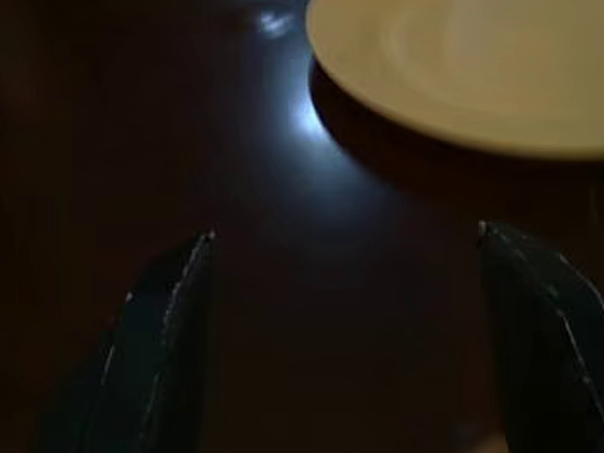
(1) The spot at pixel <464, 65> vs the spot at pixel <348, 189>: is the first one nearer the camera? Return a boolean.
Solution: False
(2) Report the point-to-point distance between the spot at pixel <385, 389> and the spot at pixel <348, 189>. I need it in m. Tell me briefly.
Solution: Approximately 0.084 m.
(3) i need the depth for the spot at pixel <399, 435>
I need it in m. Tell me briefly.
Solution: It's 0.182 m away.
(4) Tell me the distance from the viewpoint to the spot at pixel <579, 379>. I need it in m. Tell me briefly.
Solution: The spot at pixel <579, 379> sits about 0.075 m away.
(5) In three-dimensional space, how far apart are the spot at pixel <464, 65> and the spot at pixel <579, 379> in m? Tell me briefly.
Solution: Approximately 0.244 m.
(6) distance camera the spot at pixel <5, 353>
I need it in m. Tell me briefly.
Solution: 0.209 m.
(7) I'd like the distance from the camera to the spot at pixel <385, 389>. I need it in m. Tell me briefly.
Solution: The depth is 0.191 m.
(8) Guess how far the spot at pixel <447, 97> is from the lens. I need it in m. Tell me briefly.
Solution: It's about 0.284 m away.
